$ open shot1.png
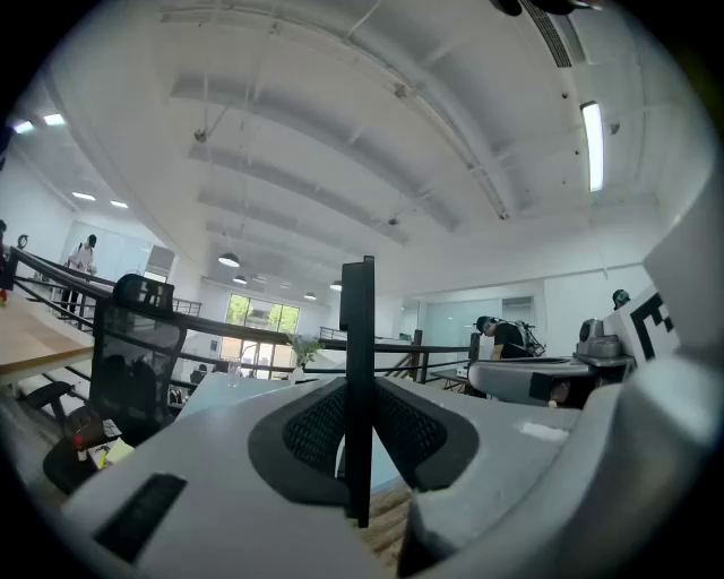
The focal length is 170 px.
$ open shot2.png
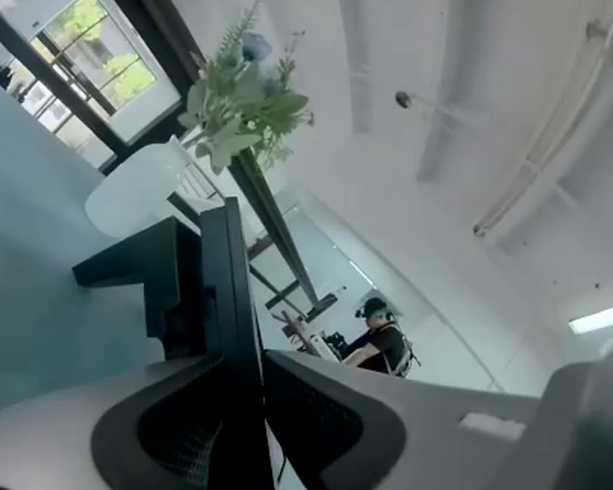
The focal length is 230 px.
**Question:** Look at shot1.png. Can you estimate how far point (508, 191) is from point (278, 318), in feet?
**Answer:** Approx. 27.0 feet.

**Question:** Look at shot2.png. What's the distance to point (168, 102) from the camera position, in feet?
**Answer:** Approx. 17.8 feet.

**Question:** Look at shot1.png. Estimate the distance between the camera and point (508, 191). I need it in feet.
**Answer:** Approx. 6.7 feet.

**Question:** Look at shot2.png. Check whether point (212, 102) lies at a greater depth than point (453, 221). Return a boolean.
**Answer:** False

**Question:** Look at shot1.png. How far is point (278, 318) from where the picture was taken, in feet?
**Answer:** Approx. 22.7 feet.

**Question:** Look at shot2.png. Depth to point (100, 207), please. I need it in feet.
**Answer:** Approx. 0.6 feet.

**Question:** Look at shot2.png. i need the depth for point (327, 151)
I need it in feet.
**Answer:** Approx. 13.8 feet.

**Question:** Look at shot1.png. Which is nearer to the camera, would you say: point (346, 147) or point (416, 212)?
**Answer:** Point (346, 147).

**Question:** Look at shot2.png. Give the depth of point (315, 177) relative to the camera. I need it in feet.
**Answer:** Approx. 13.4 feet.

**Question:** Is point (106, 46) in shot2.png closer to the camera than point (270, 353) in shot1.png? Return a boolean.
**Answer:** True

